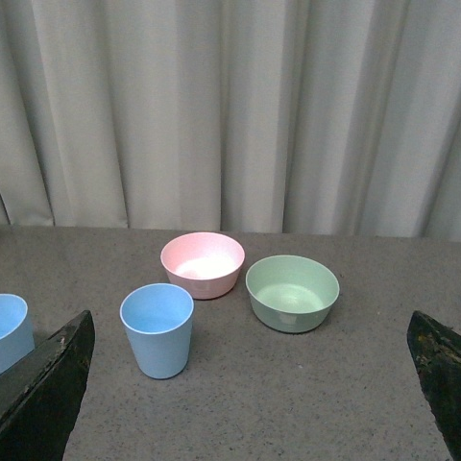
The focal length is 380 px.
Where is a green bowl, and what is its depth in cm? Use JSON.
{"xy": [293, 290], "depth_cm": 54.7}
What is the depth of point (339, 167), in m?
0.635
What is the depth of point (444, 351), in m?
0.085
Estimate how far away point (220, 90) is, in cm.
59.5
